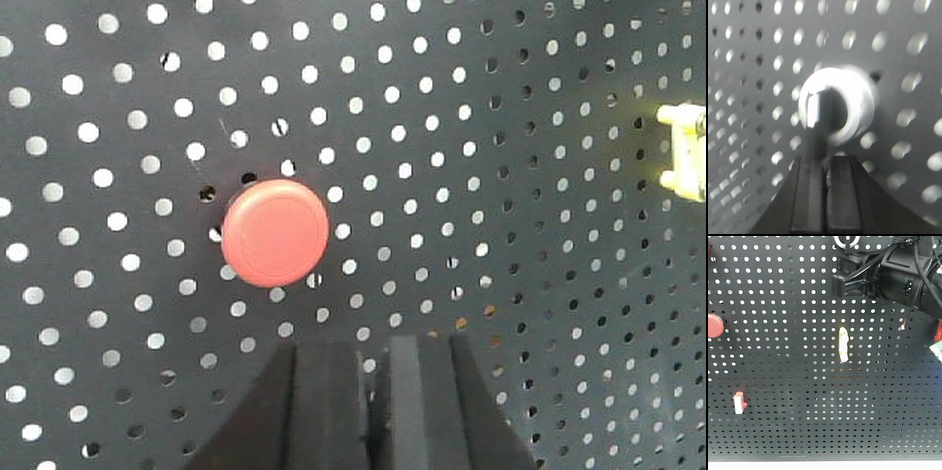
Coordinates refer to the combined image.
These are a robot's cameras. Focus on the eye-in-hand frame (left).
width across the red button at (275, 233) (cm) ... 3.8
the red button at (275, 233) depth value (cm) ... 25.6
